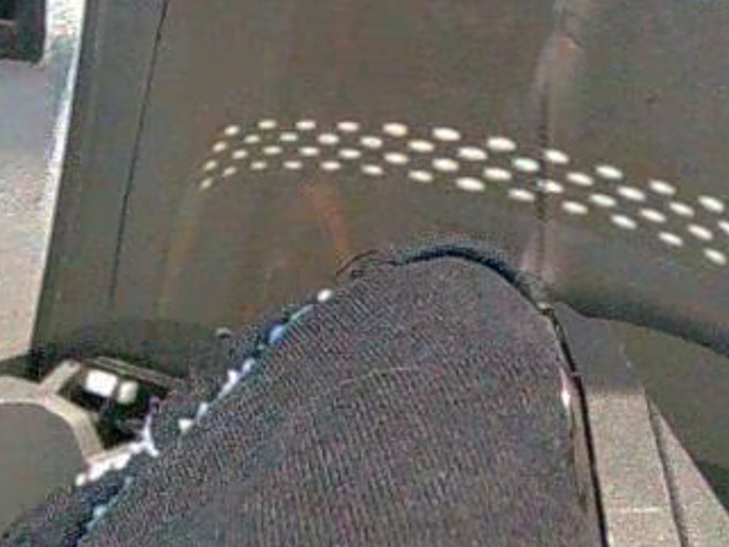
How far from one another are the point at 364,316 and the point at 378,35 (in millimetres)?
328

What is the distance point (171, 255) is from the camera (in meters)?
0.47

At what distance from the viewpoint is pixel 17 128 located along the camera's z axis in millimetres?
637

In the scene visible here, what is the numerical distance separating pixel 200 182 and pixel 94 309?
0.09m

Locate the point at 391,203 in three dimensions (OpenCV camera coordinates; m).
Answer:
(0.013, -0.033, 0.416)

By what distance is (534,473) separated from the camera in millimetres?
74

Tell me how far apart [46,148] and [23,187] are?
0.03 m

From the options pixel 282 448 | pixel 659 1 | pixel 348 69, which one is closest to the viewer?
pixel 282 448

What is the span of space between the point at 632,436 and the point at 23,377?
0.44 metres

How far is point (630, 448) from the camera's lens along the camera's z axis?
0.09 m

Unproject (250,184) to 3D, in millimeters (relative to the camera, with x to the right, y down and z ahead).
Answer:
(-54, -43, 444)

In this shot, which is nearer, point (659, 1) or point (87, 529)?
point (87, 529)

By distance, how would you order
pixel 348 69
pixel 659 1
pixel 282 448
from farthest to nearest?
pixel 348 69 > pixel 659 1 > pixel 282 448

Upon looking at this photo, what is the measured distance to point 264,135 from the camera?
0.44 m

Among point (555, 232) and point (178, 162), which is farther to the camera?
point (178, 162)

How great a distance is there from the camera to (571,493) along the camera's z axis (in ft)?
0.25

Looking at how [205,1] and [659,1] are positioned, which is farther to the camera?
[205,1]

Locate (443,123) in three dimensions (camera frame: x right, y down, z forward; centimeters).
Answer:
(3.5, -6.6, 39.6)

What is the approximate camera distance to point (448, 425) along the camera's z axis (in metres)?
0.08

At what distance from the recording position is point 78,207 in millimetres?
478

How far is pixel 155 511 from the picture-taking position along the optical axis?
7.9 cm

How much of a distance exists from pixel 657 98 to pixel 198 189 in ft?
0.73

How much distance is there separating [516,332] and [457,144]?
31.2 centimetres
